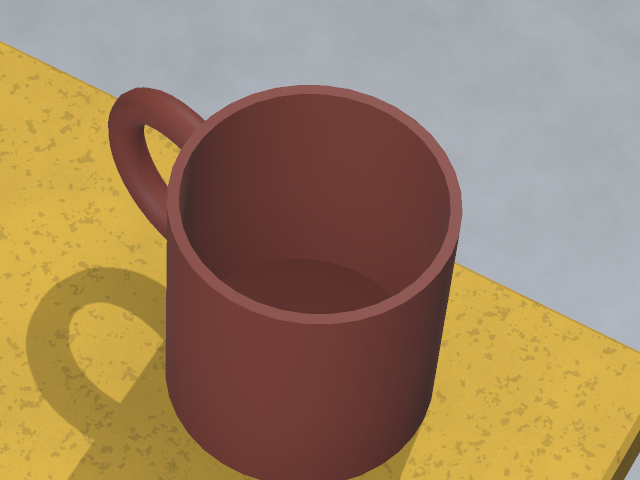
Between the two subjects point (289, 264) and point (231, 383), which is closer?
point (231, 383)

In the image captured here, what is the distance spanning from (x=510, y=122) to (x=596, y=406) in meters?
1.099

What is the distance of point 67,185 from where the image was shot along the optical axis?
751 mm

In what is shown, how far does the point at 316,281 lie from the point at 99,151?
0.258 feet

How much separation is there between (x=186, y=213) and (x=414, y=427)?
88 mm

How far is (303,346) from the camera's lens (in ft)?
2.103

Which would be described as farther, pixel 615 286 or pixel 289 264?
pixel 615 286

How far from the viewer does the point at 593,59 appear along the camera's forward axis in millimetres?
1844

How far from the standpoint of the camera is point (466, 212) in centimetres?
176.1

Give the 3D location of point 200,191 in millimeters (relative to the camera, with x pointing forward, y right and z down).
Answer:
(682, -31, -13)

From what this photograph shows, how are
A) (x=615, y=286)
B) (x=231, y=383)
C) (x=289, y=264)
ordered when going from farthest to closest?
(x=615, y=286)
(x=289, y=264)
(x=231, y=383)

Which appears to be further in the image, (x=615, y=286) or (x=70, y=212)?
(x=615, y=286)

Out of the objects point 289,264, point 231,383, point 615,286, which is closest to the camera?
point 231,383

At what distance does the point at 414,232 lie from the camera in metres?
0.698

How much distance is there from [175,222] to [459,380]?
0.368 ft

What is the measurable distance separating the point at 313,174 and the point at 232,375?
0.069 m

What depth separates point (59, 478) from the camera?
69.5 cm

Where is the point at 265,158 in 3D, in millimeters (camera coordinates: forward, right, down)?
(693, -15, -22)

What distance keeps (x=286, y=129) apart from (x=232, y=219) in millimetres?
37

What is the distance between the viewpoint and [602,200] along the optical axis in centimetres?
177.3

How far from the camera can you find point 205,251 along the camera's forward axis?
2.326ft

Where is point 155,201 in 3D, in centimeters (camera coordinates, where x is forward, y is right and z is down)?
(71.7, -4.5, -1.1)

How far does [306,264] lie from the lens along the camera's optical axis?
734 millimetres
